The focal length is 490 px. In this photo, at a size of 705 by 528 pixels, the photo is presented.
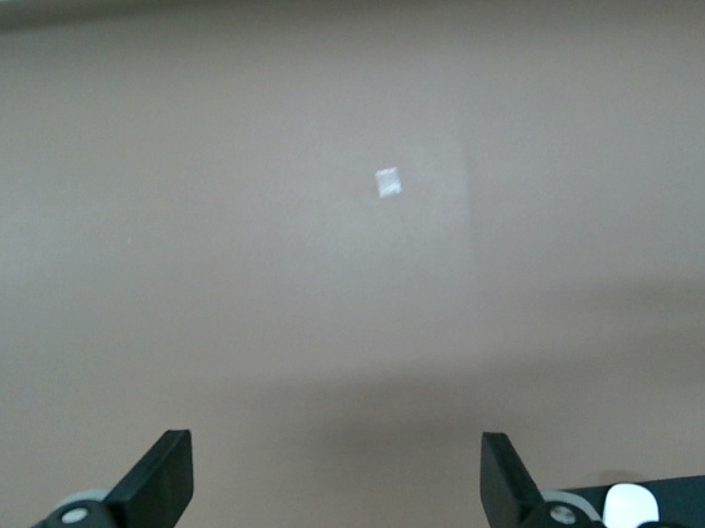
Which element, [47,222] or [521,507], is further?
[47,222]

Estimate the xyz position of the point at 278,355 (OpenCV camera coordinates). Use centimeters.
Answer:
(-8.8, 10.9, 58.2)

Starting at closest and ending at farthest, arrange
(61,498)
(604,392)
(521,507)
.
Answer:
(521,507) → (604,392) → (61,498)

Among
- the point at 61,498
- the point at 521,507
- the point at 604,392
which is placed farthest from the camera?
the point at 61,498

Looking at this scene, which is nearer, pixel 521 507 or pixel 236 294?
pixel 521 507

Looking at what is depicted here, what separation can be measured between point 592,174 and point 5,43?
72.8 centimetres

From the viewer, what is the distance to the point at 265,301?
583mm

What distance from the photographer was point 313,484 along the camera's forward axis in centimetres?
57.7

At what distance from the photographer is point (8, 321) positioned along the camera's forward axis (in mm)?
612

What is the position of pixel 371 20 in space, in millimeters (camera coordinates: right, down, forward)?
(22, -288, 572)

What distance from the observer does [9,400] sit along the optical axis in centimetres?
61.2

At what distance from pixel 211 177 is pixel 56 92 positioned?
22.4 centimetres

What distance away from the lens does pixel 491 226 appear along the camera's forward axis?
1.838 feet

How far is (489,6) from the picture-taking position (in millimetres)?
560

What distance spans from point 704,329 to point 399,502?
0.40 metres

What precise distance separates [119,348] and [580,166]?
1.928 feet

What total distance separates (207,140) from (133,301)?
21.5 cm

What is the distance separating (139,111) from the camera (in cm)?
59.8

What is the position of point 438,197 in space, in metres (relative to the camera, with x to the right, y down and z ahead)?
(0.100, -0.078, 0.566)

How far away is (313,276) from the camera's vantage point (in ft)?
1.90

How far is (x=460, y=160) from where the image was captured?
0.56 metres

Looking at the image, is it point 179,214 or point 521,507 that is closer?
point 521,507

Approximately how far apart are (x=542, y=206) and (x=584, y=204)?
0.155 ft
